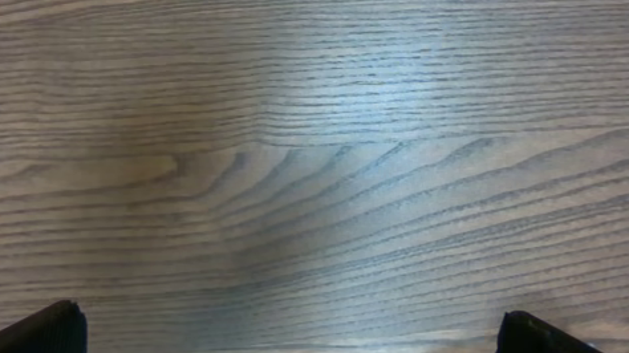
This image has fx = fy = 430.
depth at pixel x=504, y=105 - 25.8 cm
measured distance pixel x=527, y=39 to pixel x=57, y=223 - 29.6 cm
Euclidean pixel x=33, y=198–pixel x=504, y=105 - 28.2 cm
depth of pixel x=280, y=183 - 25.4 cm
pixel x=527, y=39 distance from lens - 25.4 cm
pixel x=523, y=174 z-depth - 26.4 cm
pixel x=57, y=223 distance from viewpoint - 24.7 cm
